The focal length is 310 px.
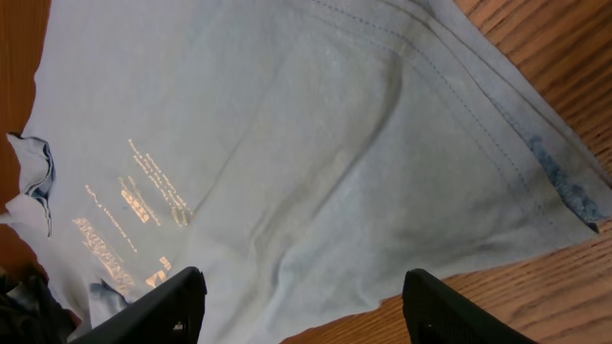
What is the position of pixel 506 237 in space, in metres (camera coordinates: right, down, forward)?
(0.103, 0.034, 0.155)

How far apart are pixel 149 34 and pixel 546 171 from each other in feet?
0.862

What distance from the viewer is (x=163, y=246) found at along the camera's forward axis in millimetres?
322

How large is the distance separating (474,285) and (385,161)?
3.37 inches

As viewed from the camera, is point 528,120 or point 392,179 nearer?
point 528,120

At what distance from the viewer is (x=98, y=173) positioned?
33.7cm

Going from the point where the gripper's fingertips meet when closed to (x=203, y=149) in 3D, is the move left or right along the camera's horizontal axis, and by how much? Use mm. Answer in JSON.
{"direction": "left", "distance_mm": 78}

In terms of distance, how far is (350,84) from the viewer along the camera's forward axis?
0.553 feet

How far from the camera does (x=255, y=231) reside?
24.4 centimetres

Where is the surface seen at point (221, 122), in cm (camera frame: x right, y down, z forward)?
(-5.9, -3.5, 22.4)

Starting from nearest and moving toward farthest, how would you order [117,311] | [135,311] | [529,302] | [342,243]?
[135,311]
[529,302]
[342,243]
[117,311]

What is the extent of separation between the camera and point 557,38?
12.2cm

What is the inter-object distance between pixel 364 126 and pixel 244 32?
9.4cm

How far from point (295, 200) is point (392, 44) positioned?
0.115 meters

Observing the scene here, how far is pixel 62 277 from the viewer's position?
516 mm

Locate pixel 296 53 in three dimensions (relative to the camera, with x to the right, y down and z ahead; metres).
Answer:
(-0.004, -0.067, 0.178)

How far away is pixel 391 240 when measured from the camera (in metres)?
0.188

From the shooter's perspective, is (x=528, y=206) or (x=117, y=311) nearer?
(x=528, y=206)

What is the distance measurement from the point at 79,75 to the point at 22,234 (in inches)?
16.71

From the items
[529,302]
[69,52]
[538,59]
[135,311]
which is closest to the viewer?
[135,311]

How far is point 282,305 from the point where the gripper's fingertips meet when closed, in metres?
0.182

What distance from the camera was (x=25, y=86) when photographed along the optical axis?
352mm

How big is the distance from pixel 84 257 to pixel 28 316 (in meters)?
0.228

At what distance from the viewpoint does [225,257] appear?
276mm

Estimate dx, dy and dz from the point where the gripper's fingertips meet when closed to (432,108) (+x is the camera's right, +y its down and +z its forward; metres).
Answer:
(0.064, -0.066, 0.058)

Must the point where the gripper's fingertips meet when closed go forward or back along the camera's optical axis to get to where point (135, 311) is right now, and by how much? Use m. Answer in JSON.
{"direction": "back", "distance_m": 0.031}
